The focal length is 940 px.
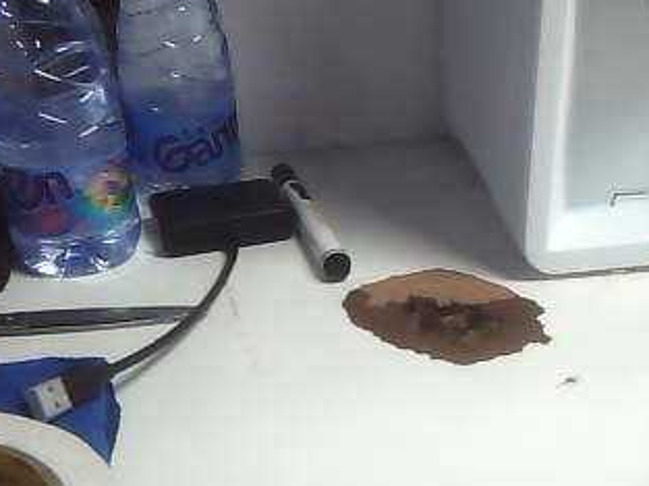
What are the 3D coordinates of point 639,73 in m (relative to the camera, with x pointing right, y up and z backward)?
(0.160, 0.086, -0.475)

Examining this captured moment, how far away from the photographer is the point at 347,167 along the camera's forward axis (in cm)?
64.3

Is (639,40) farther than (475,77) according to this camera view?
No

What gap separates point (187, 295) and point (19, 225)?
9.9cm

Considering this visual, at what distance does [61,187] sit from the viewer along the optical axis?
0.51 metres

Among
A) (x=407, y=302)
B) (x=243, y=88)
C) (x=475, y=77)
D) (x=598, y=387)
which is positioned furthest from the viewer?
(x=243, y=88)

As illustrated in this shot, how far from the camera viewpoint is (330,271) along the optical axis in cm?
50.6

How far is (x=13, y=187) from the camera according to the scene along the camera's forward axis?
0.51 metres

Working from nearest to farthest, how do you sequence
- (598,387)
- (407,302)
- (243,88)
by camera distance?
(598,387)
(407,302)
(243,88)

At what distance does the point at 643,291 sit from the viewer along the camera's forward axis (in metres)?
0.47

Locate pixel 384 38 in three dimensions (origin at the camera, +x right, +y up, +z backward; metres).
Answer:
(0.042, 0.139, -0.659)

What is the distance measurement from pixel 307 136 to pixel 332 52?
6.2cm

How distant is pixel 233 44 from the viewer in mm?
651

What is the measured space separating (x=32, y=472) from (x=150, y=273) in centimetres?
21.9

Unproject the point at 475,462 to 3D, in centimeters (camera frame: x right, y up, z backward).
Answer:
(6.0, -8.7, -36.6)

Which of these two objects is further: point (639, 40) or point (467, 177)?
point (467, 177)

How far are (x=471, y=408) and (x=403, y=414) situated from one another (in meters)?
0.03

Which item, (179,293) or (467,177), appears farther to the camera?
(467,177)

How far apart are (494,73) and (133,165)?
22.3cm

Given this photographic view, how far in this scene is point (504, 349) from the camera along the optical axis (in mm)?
432

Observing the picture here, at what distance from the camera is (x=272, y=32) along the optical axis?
650 millimetres

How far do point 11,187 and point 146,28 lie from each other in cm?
11.8

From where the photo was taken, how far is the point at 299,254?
0.53 m
